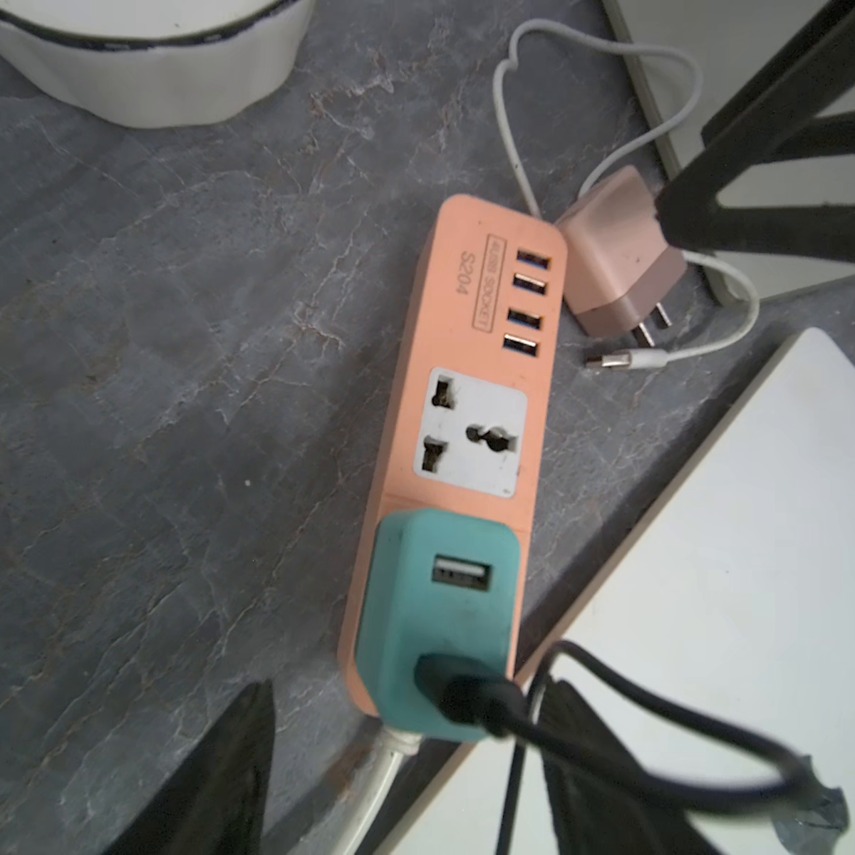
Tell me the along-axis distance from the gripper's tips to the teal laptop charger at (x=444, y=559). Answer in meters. 0.014
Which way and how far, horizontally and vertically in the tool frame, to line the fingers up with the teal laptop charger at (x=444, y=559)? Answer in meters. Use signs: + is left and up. [-0.008, 0.022]
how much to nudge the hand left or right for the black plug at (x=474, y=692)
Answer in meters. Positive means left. -0.011
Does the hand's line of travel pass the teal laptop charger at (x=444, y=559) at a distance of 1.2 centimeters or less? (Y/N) N
